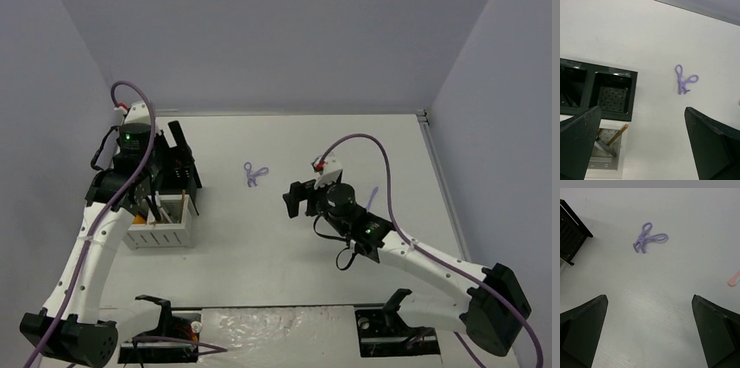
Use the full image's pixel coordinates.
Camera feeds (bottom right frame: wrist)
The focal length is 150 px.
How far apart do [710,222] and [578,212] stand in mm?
420

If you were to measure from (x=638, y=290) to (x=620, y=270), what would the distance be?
73mm

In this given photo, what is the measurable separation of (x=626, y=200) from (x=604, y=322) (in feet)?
1.229

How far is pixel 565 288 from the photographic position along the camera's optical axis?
0.384 metres

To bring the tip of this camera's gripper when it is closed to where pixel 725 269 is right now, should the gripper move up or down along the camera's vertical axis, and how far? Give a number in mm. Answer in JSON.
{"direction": "up", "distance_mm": 38}

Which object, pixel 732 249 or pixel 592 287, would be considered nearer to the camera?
pixel 732 249

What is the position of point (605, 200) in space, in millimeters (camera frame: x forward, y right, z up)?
(489, -150, 259)

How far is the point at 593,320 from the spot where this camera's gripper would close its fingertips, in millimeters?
57

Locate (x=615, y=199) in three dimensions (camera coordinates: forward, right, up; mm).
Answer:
(481, -114, 258)

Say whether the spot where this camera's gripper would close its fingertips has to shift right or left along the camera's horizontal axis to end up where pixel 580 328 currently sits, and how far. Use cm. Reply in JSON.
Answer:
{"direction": "left", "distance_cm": 4.3}

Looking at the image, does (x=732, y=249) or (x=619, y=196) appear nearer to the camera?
(x=732, y=249)

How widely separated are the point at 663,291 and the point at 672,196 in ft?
0.985

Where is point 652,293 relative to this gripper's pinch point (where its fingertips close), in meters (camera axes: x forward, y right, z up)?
(0.188, 0.006, -0.015)

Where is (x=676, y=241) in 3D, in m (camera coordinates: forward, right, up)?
(0.379, 0.067, 0.094)

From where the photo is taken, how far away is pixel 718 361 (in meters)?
0.090

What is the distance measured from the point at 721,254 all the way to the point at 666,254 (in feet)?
0.421

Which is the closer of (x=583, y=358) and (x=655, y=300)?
(x=583, y=358)

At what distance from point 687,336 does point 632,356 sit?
117 mm

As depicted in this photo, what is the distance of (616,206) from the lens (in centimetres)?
46.8

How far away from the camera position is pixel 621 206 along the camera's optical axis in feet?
1.517

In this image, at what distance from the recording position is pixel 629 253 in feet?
1.277

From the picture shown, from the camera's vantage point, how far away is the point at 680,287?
33.0 cm

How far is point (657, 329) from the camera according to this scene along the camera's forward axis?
306 millimetres

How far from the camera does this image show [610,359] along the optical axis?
0.299 metres

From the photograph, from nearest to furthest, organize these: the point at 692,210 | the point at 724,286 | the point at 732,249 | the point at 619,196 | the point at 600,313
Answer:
the point at 600,313
the point at 724,286
the point at 732,249
the point at 692,210
the point at 619,196

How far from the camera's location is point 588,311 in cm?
10.5

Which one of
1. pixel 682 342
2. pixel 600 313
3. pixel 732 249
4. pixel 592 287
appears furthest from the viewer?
pixel 592 287
